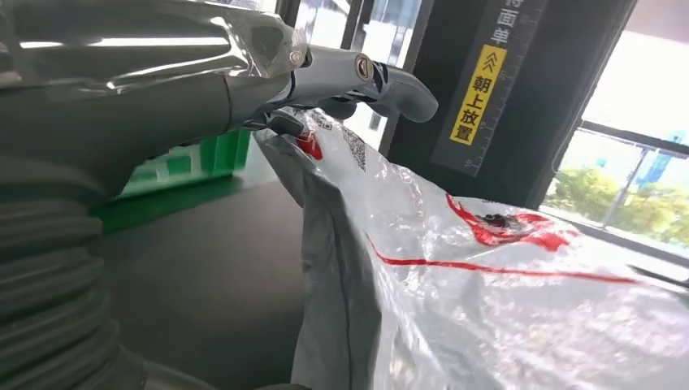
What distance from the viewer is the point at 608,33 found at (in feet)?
0.910

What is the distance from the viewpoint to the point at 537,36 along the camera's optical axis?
294 millimetres

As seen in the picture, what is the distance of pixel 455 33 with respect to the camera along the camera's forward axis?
12.44 inches

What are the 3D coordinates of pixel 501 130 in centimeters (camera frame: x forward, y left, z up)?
(32.7, -14.8, 6.3)

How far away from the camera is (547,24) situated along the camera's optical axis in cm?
28.9

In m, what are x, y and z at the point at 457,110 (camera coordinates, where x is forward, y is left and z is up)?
(0.335, -0.108, 0.083)

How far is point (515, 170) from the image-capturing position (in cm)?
33.4

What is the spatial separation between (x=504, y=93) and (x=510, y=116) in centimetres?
2.1

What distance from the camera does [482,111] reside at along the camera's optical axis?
328mm

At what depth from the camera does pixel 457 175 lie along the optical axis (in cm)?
35.4

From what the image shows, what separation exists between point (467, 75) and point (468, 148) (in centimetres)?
6.7

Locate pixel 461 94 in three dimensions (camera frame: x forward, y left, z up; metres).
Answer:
(0.329, -0.111, 0.097)

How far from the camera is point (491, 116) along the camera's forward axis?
327mm

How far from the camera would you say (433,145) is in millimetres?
354

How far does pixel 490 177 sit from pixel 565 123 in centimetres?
7.8
